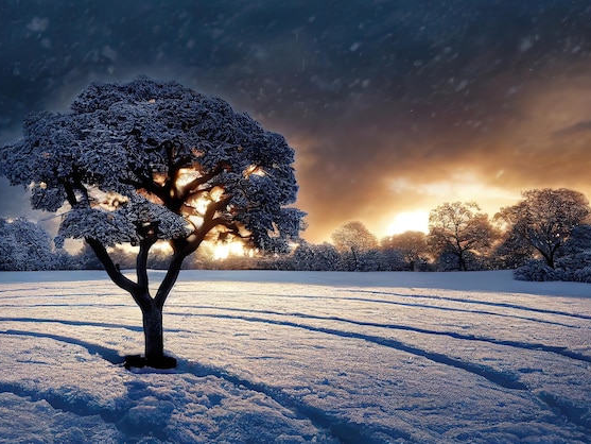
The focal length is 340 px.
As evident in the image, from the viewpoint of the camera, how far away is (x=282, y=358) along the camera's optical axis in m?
8.44

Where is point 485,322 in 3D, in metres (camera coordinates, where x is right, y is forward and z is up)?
(7.06, 12.68, -3.72)

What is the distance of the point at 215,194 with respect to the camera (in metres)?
9.01

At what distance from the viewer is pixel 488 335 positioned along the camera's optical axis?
10.6 m

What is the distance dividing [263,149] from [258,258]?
3945 cm

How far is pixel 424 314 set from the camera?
14.5m

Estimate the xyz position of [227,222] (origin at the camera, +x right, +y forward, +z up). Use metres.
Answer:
(-1.78, 9.08, -0.01)

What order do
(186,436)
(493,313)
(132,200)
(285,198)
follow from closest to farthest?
(186,436) < (132,200) < (285,198) < (493,313)

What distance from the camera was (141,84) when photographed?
28.2 ft

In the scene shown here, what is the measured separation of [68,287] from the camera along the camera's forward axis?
26.7m

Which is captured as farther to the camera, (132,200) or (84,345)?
(84,345)

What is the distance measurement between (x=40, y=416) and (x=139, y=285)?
3.41 meters

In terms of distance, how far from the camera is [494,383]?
6789 millimetres

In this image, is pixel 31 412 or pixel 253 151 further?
pixel 253 151

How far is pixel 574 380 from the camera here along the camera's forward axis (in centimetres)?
687

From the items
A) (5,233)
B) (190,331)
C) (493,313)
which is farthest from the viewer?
(5,233)

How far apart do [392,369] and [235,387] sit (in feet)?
11.4

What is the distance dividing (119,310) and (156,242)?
9.44 meters

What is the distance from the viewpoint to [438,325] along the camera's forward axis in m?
12.3

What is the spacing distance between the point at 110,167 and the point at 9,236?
5017cm

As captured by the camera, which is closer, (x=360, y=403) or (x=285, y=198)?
(x=360, y=403)

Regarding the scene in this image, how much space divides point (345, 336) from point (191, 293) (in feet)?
47.1

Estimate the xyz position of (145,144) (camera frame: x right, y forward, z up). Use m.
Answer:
(-3.14, 7.29, 1.62)
